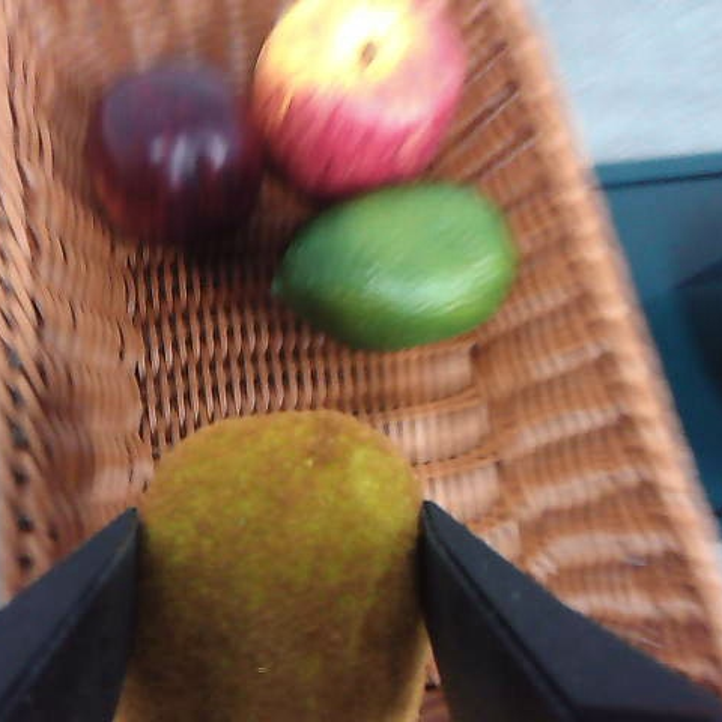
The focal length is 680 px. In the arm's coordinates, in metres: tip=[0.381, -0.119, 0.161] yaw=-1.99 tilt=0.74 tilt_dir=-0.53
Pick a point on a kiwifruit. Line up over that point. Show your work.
Kiwifruit: at (279, 564)
Going straight down, the gripper lands at: (287, 526)
Error right in the picture ≈ -0.004 m
Error up in the picture ≈ -0.009 m
Picture right, in the arm's axes = (cos(yaw), sin(yaw)) = (cos(-1.99), sin(-1.99)) = (-0.407, -0.913)
Picture up, in the arm's axes = (-sin(yaw), cos(yaw)) = (0.913, -0.407)
Move = error right * picture right + error up * picture up = -0.004 * (-0.407, -0.913) + (-0.009) * (0.913, -0.407) = (-0.007, 0.007) m
Target = tip + move = (0.381, -0.119) + (-0.007, 0.007) = (0.374, -0.112) m
Length of the move = sqrt((-0.007)^2 + 0.007^2) = 0.010 m
Lined up before the move (within 0.02 m)? 0.010 < 0.02, so yes
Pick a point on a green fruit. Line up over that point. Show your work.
Green fruit: at (399, 266)
Going straight down, the gripper lands at: (287, 526)
Error right in the picture ≈ 0.042 m
Error up in the picture ≈ 0.089 m
Picture right, in the arm's axes = (cos(yaw), sin(yaw)) = (cos(-1.99), sin(-1.99)) = (-0.407, -0.913)
Picture up, in the arm's axes = (-sin(yaw), cos(yaw)) = (0.913, -0.407)
Move = error right * picture right + error up * picture up = 0.042 * (-0.407, -0.913) + 0.089 * (0.913, -0.407) = (0.064, -0.075) m
Target = tip + move = (0.381, -0.119) + (0.064, -0.075) = (0.445, -0.194) m
Length of the move = sqrt(0.064^2 + (-0.075)^2) = 0.099 m
Lined up before the move (within 0.02 m)? 0.099 >= 0.02, so no
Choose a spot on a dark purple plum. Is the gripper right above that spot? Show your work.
Dark purple plum: at (173, 151)
Going straight down, the gripper lands at: (287, 526)
Error right in the picture ≈ -0.029 m
Error up in the picture ≈ 0.121 m
Picture right, in the arm's axes = (cos(yaw), sin(yaw)) = (cos(-1.99), sin(-1.99)) = (-0.407, -0.913)
Picture up, in the arm's axes = (-sin(yaw), cos(yaw)) = (0.913, -0.407)
Move = error right * picture right + error up * picture up = -0.029 * (-0.407, -0.913) + 0.121 * (0.913, -0.407) = (0.122, -0.023) m
Target = tip + move = (0.381, -0.119) + (0.122, -0.023) = (0.503, -0.142) m
Length of the move = sqrt(0.122^2 + (-0.023)^2) = 0.124 m
Lined up (within 0.02 m)? 0.124 >= 0.02, so no
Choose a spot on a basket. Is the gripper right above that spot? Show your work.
Basket: at (542, 436)
Going straight down, the gripper lands at: (287, 526)
Error right in the picture ≈ 0.097 m
Error up in the picture ≈ 0.043 m
Picture right, in the arm's axes = (cos(yaw), sin(yaw)) = (cos(-1.99), sin(-1.99)) = (-0.407, -0.913)
Picture up, in the arm's axes = (-sin(yaw), cos(yaw)) = (0.913, -0.407)
Move = error right * picture right + error up * picture up = 0.097 * (-0.407, -0.913) + 0.043 * (0.913, -0.407) = (0.000, -0.106) m
Target = tip + move = (0.381, -0.119) + (0.000, -0.106) = (0.381, -0.225) m
Length of the move = sqrt(0.000^2 + (-0.106)^2) = 0.106 m
Lined up (within 0.02 m)? 0.106 >= 0.02, so no
